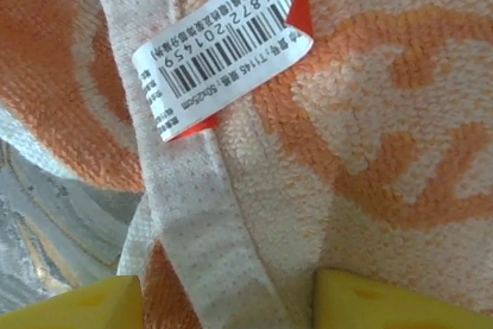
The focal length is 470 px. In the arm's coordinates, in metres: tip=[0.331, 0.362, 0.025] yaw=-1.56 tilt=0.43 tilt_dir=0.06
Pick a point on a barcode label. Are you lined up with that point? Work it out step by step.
Barcode label: pixel (222, 59)
Spot straight below the gripper: (229, 294)
Gap right in the picture ≈ 0.000 m
Gap up in the picture ≈ 0.045 m
Picture right, in the arm's axes = (cos(yaw), sin(yaw)) = (cos(-1.56), sin(-1.56)) = (0.011, -1.000)
Picture up, in the arm's axes = (-sin(yaw), cos(yaw)) = (1.000, 0.011)
Move = gap right × picture right + gap up × picture up = 0.000 × (0.011, -1.000) + 0.045 × (1.000, 0.011) = (0.045, 0.000) m
New position = tip + move = (0.331, 0.362) + (0.045, 0.000) = (0.376, 0.362) m
Length of the move = √(0.045² + 0.000²) = 0.045 m
Lined up (within 0.02 m)? 0.045 ≥ 0.02, so no
